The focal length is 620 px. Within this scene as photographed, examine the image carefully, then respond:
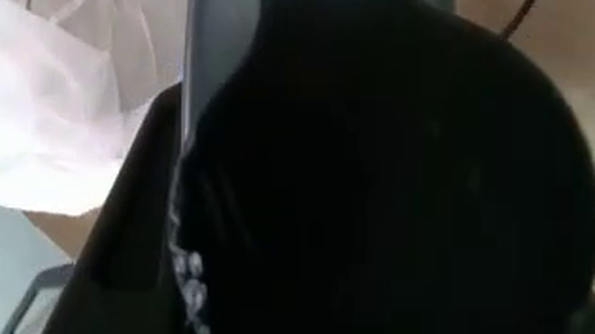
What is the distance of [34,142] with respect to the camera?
1.106 feet

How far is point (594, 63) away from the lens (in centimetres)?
34.3

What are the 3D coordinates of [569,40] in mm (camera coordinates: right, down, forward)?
(147, -70, 348)

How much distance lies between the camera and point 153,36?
39.1cm

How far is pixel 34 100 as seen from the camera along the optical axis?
0.367 metres

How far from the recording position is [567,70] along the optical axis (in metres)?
0.345

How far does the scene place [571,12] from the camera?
1.152 ft

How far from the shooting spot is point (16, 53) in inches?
14.46

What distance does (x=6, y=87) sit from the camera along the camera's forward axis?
1.170ft

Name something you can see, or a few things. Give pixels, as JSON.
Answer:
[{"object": "black container", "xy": [393, 231]}]

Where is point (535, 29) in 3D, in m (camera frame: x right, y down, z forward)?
(0.131, -0.077, 0.352)
